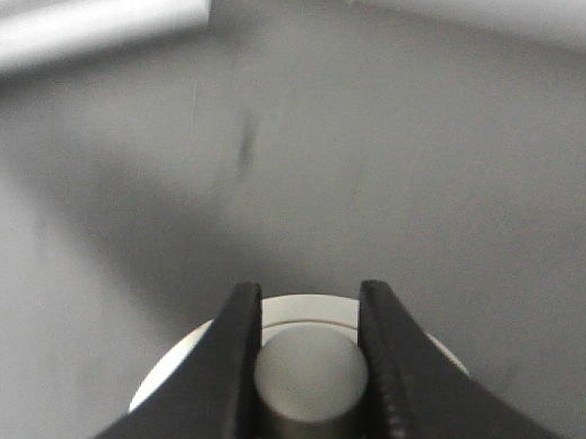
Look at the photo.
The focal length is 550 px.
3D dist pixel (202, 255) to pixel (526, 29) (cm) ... 54
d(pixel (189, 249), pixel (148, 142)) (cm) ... 17
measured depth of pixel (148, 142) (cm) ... 52
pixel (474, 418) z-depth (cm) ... 7
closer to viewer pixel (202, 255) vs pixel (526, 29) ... pixel (202, 255)
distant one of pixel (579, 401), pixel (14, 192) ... pixel (14, 192)
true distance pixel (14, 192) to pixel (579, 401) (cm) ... 42
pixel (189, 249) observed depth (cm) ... 38
